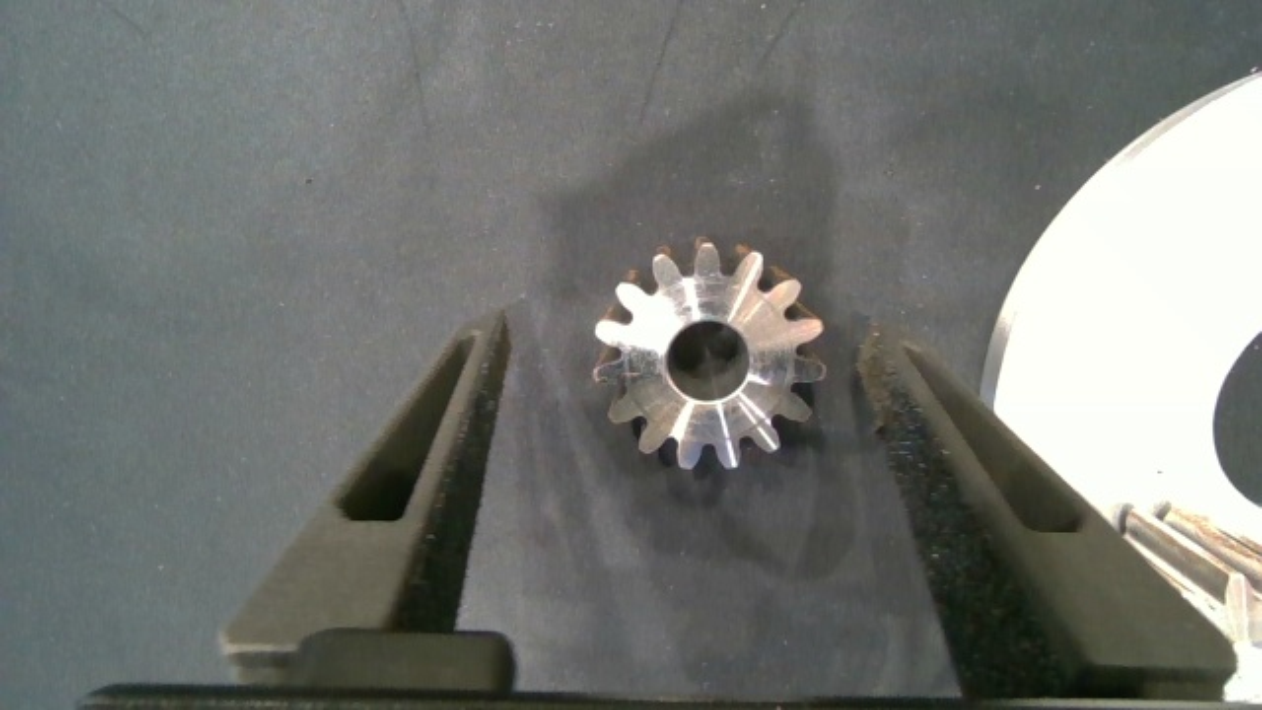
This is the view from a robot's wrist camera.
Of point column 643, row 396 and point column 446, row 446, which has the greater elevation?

point column 446, row 446

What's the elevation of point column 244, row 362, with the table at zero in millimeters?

around 0 mm

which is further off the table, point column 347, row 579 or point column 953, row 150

point column 347, row 579

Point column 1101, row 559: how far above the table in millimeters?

around 71 mm

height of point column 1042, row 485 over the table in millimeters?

around 58 mm

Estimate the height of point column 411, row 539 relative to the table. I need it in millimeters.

around 75 mm

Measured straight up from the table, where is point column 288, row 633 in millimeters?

around 87 mm

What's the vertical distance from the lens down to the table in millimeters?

around 140 mm

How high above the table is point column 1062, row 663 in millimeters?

around 81 mm

